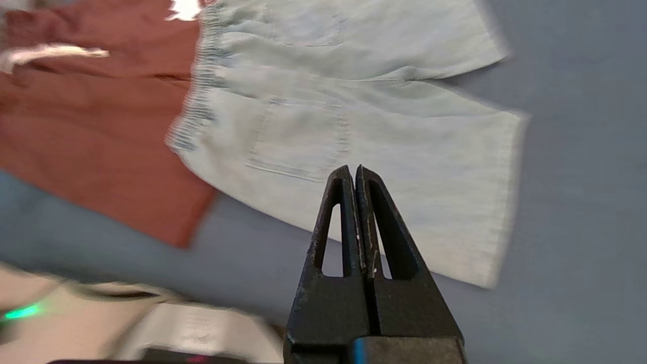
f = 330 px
Let me know the depth of point <417, 168>. Roughly is fine. Spell it out.
Answer: fifty centimetres
Guess how far point <275, 320> is from the lens. Roughly is fine. Spell it out.
Answer: forty-eight centimetres
Where in the image can you see the denim shorts?
Answer: <354, 117>
